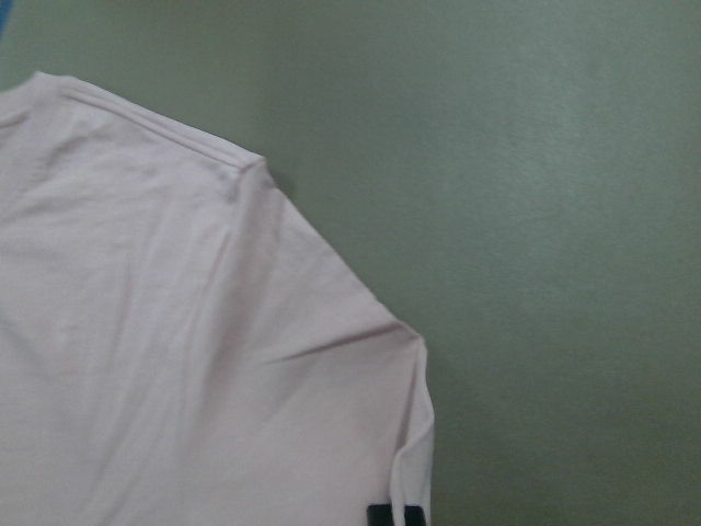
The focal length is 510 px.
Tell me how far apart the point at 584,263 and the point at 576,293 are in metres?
0.014

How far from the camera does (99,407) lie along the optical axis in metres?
0.230

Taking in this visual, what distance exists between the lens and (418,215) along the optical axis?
0.237 meters

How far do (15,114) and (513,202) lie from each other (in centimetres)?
27.8

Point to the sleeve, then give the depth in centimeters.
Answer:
[329,312], 23.0 centimeters

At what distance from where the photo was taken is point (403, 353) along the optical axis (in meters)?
0.220

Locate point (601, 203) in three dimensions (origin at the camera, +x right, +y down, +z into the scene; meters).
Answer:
(0.112, -0.026, 0.226)

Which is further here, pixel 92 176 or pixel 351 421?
pixel 92 176

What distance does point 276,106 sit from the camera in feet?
0.871

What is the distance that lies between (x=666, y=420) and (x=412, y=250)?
0.401 ft

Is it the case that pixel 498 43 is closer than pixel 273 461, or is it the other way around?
pixel 273 461

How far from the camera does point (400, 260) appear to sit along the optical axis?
23.2 cm

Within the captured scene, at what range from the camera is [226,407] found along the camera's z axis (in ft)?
0.734

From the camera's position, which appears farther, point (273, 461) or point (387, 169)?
point (387, 169)

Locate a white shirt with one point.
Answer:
[394,513]

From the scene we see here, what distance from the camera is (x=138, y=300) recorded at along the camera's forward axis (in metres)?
0.244

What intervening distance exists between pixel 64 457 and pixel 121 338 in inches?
2.22

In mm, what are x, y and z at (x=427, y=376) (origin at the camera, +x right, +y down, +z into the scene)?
(32, 49, 216)

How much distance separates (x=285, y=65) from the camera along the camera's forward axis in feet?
0.893
